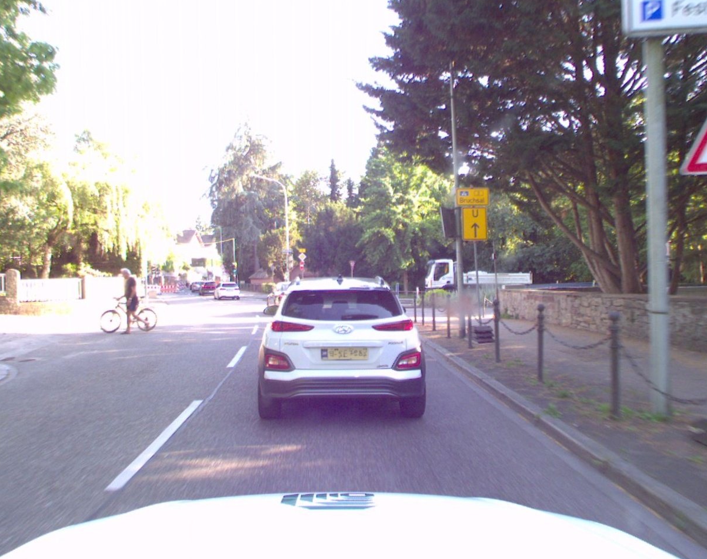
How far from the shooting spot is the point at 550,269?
4308cm

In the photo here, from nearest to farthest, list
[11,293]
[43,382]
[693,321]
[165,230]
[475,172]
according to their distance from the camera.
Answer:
[43,382]
[693,321]
[475,172]
[11,293]
[165,230]

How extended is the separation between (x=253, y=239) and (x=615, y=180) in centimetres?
6245

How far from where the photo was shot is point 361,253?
51382mm

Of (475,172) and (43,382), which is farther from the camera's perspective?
(475,172)

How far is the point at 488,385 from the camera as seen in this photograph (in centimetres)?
786

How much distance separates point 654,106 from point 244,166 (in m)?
72.9

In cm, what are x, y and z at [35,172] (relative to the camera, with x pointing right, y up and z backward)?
(-1304, 432, -2250)

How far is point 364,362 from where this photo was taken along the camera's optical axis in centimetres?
563

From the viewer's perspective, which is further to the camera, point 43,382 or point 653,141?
point 43,382

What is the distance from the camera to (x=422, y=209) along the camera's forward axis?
1968 inches

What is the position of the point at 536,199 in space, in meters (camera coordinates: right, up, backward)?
(5.26, 2.28, -16.91)

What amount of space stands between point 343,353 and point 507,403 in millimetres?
2496

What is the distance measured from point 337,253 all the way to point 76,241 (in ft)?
83.3

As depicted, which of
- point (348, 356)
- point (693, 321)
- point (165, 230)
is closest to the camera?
point (348, 356)

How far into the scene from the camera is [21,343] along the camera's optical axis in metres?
13.7

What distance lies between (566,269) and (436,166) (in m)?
33.8

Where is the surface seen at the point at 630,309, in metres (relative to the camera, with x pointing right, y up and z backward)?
(5.61, -0.60, -12.05)

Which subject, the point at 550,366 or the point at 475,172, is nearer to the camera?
the point at 550,366

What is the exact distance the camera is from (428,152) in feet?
53.5

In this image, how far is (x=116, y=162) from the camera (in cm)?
4219

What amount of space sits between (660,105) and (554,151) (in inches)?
319

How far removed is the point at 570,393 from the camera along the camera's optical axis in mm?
6959
